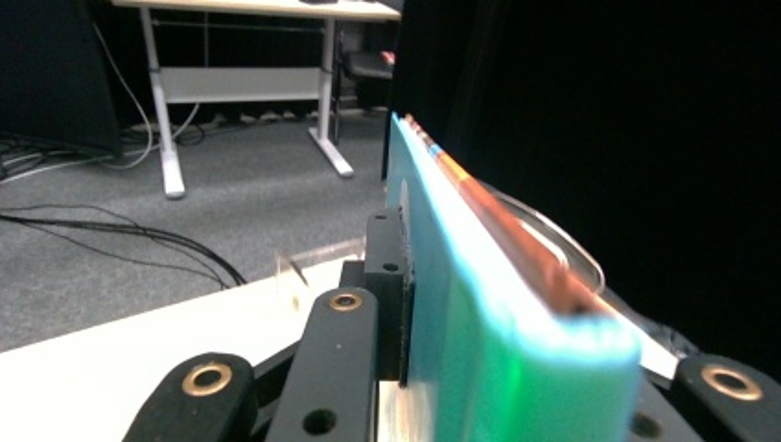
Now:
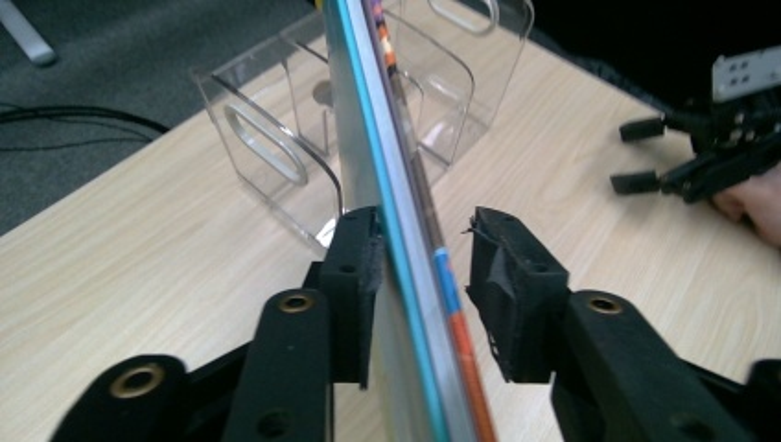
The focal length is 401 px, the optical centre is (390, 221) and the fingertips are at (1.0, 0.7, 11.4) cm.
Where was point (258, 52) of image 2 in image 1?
[339, 249]
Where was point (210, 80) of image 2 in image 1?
[288, 263]
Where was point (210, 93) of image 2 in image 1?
[283, 272]
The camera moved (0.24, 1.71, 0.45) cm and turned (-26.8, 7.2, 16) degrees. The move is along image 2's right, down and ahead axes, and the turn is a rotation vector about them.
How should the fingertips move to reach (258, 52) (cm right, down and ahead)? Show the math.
In image 1: (339, 249)
Lens distortion: small
With the camera's turn undone = (339, 249) rotated by (26.8, -7.2, -16) degrees = (263, 76)
Disparity in y = 76 - 52 = 24 px
Pixels from centre = 76 - 221 = -145 px
Depth = (focal length * move down - pixels from centre * move ahead) / disparity = (401 * 1.71 - (-145) * 0.45) / 24 = (685.71 - (-65.25)) / 24 = 750.96 / 24 = 31.3 cm
Right of the camera = (x - centre x) * depth / focal length = (258 - 390) * 31.3 / 401 = -10.3 cm
Down from the camera = (y - centre y) * depth / focal length = (52 - 221) * 31.3 / 401 = -13.2 cm
Offset = (right, down, depth) - fingertips = (-10.3, -13.2, 31.3) - (1.0, 0.7, 11.4) = (-11.3, -13.9, 19.9) cm
Would the fingertips close on that exact spot? no
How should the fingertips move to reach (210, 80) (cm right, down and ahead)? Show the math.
In image 1: (288, 263)
Lens distortion: small, but the point shifts too little to triangulate reliably
Estimated depth: about 25.9 cm
Right of the camera = (x - centre x) * depth / focal length = (210 - 390) * 25.9 / 401 = -11.6 cm
Down from the camera = (y - centre y) * depth / focal length = (80 - 221) * 25.9 / 401 = -9.1 cm
Offset = (right, down, depth) - fingertips = (-11.6, -9.1, 25.9) - (1.0, 0.7, 11.4) = (-12.6, -9.8, 14.5) cm
Would the fingertips close on that exact spot? no
